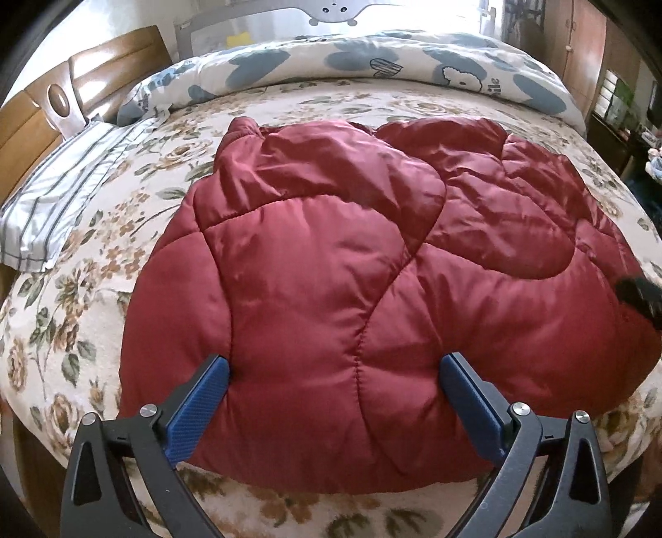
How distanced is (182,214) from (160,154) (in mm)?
515

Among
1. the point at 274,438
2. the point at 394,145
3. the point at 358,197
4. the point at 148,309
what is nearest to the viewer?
the point at 274,438

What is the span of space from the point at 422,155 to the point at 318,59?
28.20 inches

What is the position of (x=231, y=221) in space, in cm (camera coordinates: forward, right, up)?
(13.9, -5.7, 3.1)

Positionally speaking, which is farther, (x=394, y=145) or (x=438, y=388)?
(x=394, y=145)

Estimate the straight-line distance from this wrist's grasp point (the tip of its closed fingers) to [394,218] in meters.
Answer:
0.08

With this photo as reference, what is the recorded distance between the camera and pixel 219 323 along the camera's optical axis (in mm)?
112

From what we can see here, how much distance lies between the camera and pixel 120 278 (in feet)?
0.88

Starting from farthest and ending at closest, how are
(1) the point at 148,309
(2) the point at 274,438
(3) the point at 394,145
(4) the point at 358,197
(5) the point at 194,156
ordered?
(5) the point at 194,156
(3) the point at 394,145
(4) the point at 358,197
(1) the point at 148,309
(2) the point at 274,438

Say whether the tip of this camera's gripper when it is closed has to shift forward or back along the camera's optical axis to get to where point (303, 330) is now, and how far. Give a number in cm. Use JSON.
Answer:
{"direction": "back", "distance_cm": 2.6}

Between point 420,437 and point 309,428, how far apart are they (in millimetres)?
45

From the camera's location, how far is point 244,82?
0.64 m

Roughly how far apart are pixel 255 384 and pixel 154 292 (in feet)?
0.26

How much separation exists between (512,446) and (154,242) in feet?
1.32

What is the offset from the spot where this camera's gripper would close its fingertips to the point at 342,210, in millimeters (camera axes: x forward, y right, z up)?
(7, 7, 70)

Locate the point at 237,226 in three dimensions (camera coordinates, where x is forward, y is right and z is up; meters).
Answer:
(0.135, -0.051, 0.027)

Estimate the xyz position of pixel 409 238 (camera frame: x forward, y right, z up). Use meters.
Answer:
(0.133, 0.042, 0.020)

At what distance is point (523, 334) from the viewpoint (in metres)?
0.10

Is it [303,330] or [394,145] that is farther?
[394,145]

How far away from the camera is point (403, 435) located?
3.44 inches

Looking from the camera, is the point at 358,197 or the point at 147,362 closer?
the point at 147,362

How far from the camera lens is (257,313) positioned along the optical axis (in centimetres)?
11.1

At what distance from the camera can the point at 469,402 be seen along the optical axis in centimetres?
7.6

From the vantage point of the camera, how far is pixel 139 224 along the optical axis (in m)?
0.33

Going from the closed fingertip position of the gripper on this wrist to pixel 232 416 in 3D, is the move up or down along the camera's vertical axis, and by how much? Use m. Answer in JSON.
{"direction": "down", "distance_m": 0.027}

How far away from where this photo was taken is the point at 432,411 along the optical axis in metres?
0.09
